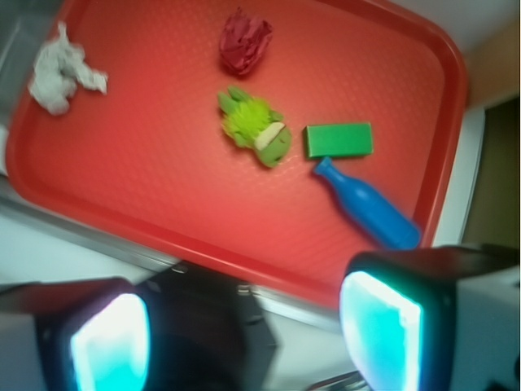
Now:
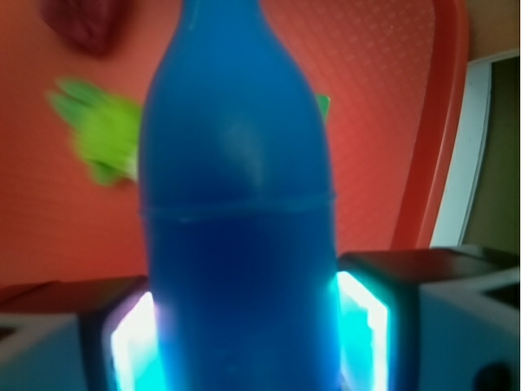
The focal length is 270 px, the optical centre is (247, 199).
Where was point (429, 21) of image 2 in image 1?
[439, 85]
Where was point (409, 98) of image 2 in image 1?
[424, 130]
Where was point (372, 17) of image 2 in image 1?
[403, 79]
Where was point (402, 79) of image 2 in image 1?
[420, 118]
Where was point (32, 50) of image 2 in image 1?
[198, 67]
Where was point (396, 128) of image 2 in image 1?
[416, 147]
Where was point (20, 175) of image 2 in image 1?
[173, 139]
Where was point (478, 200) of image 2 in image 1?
[474, 206]
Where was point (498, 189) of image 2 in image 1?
[488, 196]
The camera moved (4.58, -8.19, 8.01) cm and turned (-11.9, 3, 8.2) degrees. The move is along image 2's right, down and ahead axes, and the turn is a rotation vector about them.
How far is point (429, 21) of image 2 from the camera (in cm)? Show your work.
Same point in image 1: (439, 85)
Lens distortion: too large to triangulate
Depth by eye ~ 16.5 cm
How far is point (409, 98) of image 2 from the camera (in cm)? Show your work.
Same point in image 1: (424, 130)
Lens distortion: too large to triangulate
Depth by eye ~ 17.1 cm
